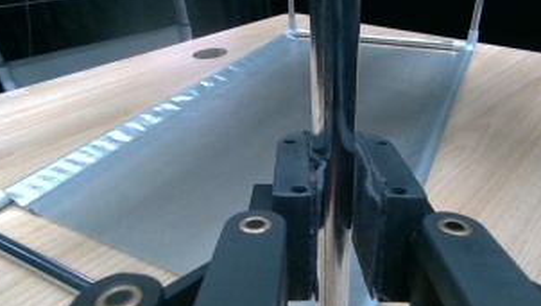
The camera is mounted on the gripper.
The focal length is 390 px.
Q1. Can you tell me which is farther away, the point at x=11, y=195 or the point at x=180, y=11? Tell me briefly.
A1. The point at x=180, y=11 is the farther one.

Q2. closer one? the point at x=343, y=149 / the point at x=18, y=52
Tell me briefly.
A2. The point at x=343, y=149, by the look of it.

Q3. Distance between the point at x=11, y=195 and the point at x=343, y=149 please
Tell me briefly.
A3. About 0.293 meters apart.

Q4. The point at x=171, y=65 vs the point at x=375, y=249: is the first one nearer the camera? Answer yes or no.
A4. no

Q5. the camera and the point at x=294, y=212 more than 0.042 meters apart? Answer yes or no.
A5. yes

